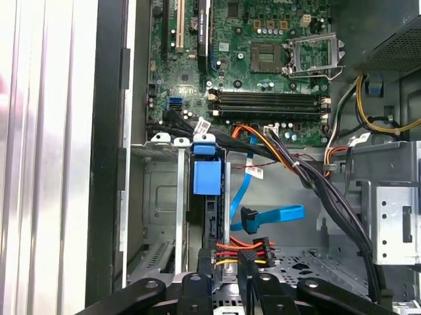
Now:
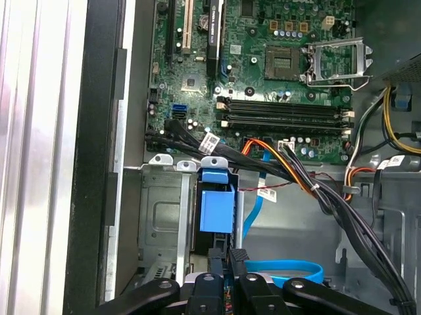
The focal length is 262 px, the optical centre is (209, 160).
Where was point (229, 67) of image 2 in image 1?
[218, 63]
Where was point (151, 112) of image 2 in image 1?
[151, 105]
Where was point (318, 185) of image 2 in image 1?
[298, 162]
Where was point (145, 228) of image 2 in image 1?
[149, 209]
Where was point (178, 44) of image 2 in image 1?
[172, 44]
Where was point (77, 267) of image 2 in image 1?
[96, 223]
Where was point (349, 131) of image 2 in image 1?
[326, 116]
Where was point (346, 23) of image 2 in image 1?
[322, 20]
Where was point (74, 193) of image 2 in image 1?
[92, 164]
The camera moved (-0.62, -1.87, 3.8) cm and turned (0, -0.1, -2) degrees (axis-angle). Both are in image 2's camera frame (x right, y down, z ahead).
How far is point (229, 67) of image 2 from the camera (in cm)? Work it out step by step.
In image 1: (218, 63)
Lens distortion: small
Without the rotation = (218, 63) rotated by (0, 0.1, 2) degrees = (222, 63)
Parallax in x = 222 - 229 = -7 px, too small to triangulate
Depth ≈ 30.5 cm
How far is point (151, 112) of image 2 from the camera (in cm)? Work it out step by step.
In image 1: (151, 105)
Lens distortion: small
Without the rotation = (151, 105) rotated by (0, 0.1, 2) degrees = (153, 103)
Parallax in y = 103 - 112 = -9 px, too small to triangulate
Depth ≈ 29.9 cm
